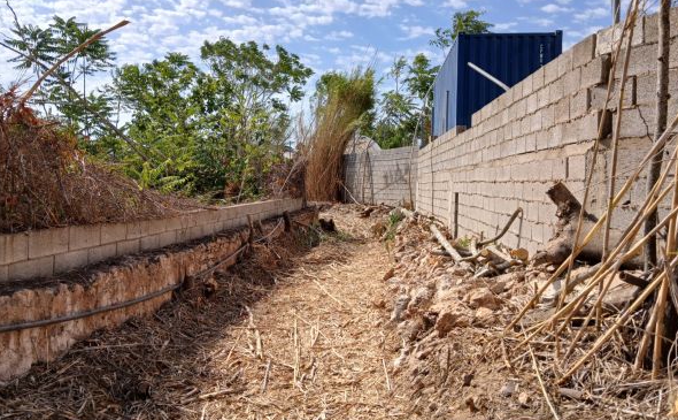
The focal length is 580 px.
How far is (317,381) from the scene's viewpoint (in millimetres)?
3905

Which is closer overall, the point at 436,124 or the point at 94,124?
the point at 94,124

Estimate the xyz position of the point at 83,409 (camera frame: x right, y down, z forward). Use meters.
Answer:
(-1.37, 1.06, 3.11)

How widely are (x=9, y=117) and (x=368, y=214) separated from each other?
36.4ft

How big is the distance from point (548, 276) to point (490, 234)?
8.48 feet

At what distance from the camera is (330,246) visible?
9532 mm

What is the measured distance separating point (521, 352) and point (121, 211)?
3257mm

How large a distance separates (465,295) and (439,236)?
349 cm

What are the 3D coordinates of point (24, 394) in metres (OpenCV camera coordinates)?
(-1.64, 0.96, 3.03)

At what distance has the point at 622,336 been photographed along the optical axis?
262cm

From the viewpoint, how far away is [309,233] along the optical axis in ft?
34.0

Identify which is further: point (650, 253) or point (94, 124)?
point (94, 124)

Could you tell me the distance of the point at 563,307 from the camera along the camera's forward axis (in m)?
2.77

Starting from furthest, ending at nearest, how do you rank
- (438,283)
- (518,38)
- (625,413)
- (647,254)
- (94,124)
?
(518,38) > (94,124) > (438,283) > (647,254) > (625,413)

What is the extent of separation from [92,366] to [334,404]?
1.48 meters

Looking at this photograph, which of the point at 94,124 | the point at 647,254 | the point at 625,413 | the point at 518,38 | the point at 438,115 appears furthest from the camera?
the point at 438,115

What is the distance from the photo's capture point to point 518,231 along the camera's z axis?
16.9 ft

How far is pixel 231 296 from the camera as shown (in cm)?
589

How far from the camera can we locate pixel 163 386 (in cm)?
370

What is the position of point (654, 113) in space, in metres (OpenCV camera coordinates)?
(1.72, -0.52, 3.19)

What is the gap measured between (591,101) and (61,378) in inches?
141

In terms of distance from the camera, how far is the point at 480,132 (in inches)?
268

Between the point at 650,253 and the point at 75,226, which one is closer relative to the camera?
the point at 650,253
